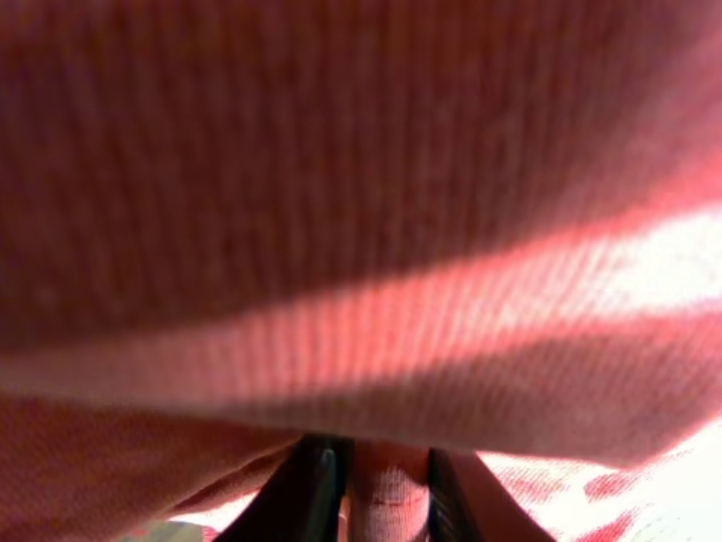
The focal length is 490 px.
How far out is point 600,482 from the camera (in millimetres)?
124

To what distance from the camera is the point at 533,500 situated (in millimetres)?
126

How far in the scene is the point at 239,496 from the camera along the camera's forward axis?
0.348 feet

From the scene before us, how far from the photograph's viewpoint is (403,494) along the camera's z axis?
0.247ft

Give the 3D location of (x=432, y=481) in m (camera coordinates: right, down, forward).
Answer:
(0.012, 0.034, 0.079)

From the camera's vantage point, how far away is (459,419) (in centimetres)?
7.7

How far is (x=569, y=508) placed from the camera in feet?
0.420

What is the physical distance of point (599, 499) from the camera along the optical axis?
0.127m

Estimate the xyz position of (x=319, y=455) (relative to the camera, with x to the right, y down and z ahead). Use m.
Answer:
(-0.006, 0.029, 0.078)

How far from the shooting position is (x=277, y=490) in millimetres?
67

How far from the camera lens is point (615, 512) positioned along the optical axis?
130 mm
